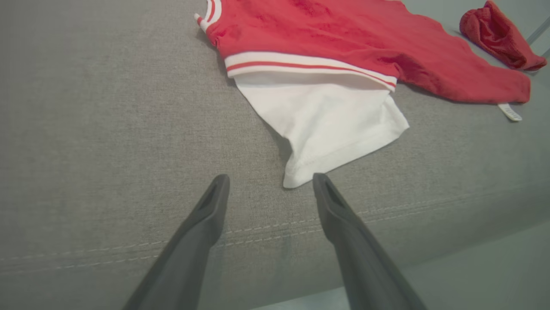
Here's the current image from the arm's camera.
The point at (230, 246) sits 118 millimeters from the camera.
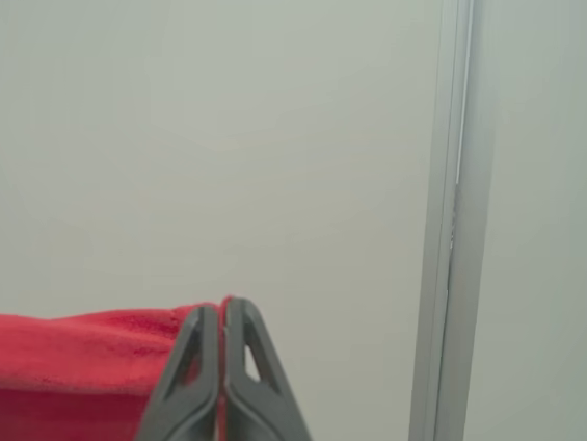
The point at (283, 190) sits 675 millimeters from the camera.
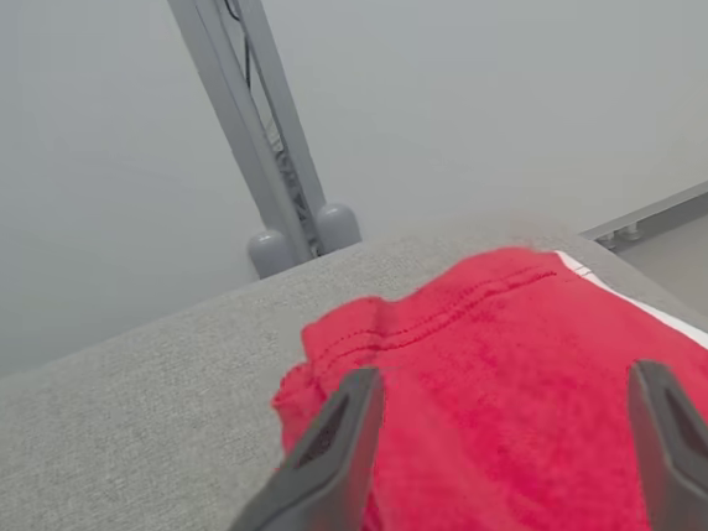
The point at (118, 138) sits 567 millimeters from the camera.
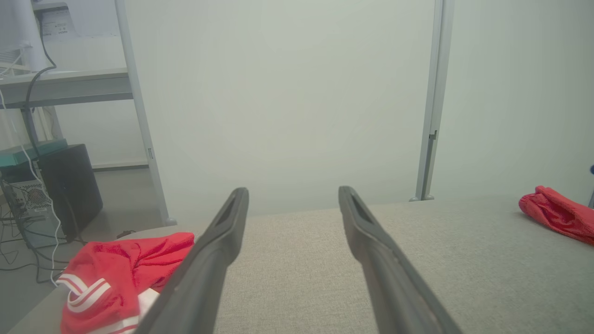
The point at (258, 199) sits 840 millimeters from the camera.
